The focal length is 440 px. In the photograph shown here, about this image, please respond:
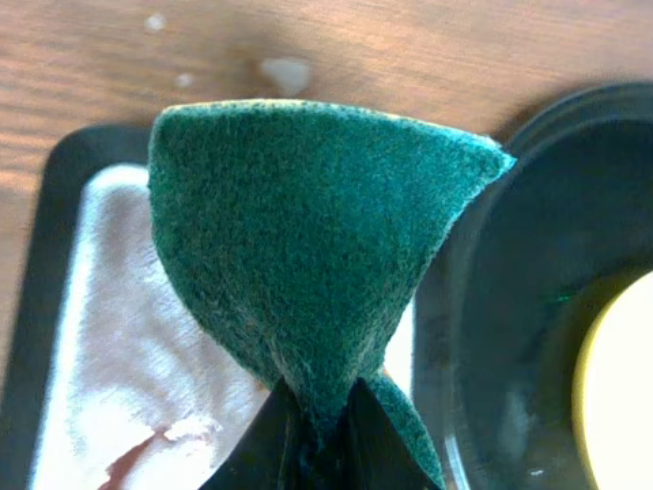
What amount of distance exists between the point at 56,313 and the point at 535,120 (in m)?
0.281

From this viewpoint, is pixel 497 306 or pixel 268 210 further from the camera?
pixel 497 306

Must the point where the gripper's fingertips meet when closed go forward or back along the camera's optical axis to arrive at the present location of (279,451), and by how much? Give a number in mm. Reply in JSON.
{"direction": "back", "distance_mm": 32}

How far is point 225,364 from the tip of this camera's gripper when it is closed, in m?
0.135

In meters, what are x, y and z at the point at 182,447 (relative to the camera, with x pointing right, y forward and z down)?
(-0.068, 0.207, 0.095)

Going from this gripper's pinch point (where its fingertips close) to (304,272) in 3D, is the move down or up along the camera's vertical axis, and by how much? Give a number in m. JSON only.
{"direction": "up", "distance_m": 0.029}

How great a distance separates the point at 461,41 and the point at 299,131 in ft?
0.840

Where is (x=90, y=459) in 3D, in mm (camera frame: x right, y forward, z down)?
(-107, 197, 97)

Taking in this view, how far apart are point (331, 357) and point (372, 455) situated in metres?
0.023

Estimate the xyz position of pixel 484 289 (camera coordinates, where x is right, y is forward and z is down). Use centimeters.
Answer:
(9.2, 25.7, 2.6)

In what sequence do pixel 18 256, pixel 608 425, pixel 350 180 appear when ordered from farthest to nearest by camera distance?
pixel 608 425 > pixel 18 256 > pixel 350 180

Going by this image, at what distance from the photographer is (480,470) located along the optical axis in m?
0.236

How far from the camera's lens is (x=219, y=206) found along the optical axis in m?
0.087

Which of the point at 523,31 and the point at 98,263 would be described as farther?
the point at 523,31

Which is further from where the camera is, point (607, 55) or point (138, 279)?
point (607, 55)

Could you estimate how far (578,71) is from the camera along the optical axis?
0.308m

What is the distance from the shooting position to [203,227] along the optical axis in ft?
0.293

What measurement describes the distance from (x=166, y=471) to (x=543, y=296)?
22.6 cm

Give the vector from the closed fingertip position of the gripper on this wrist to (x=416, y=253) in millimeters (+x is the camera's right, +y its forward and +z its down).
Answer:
(20, -8, -32)

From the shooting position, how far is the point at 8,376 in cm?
19.4

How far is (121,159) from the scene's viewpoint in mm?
223

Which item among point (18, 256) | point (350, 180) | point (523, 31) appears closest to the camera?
point (350, 180)

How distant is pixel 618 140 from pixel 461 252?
5.78 inches

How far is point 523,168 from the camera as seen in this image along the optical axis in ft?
0.891

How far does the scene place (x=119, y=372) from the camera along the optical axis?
0.207 meters

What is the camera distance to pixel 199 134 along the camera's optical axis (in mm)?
87

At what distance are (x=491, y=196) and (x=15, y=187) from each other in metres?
0.256
